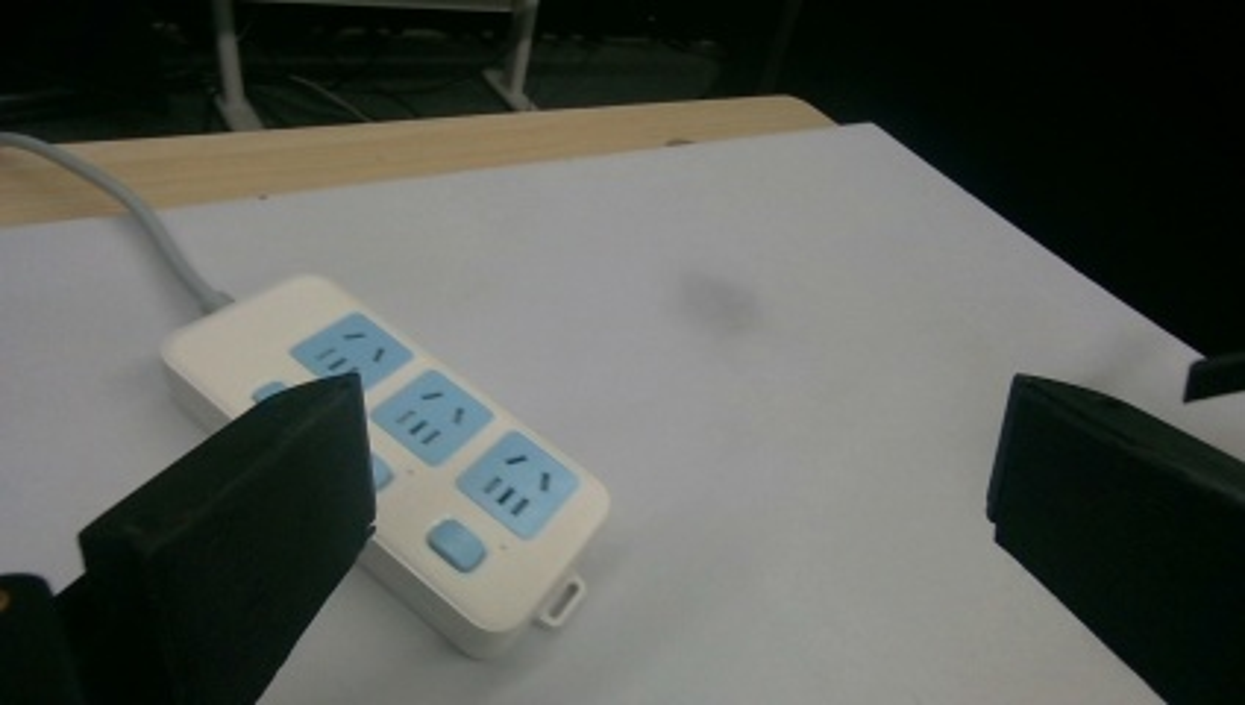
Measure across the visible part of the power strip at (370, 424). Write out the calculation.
True size ≈ 17.7 cm
Edge pixels: (231, 302), (575, 606)
Size in pixels = √((575 - 231)² + (606 - 302)²) = 459 px
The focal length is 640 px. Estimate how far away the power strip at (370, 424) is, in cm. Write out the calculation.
Depth = focal length × true size / size in pixels = 640 × 17.7 / 459 = 24.7 cm
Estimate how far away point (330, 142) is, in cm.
41.5
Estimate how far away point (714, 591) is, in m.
0.257
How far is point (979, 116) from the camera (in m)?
1.053
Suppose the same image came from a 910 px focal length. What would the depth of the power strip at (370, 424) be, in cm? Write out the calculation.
Depth = focal length × true size / size in pixels = 910 × 17.7 / 459 = 35.1 cm
